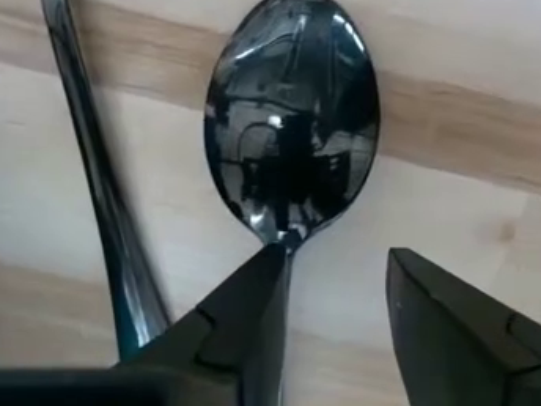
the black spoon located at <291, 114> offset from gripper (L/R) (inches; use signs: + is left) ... 0.4
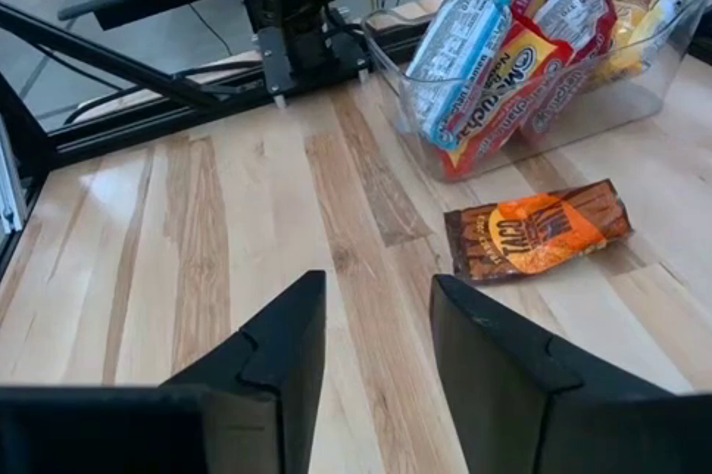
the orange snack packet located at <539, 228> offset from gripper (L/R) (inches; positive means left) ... -5.5
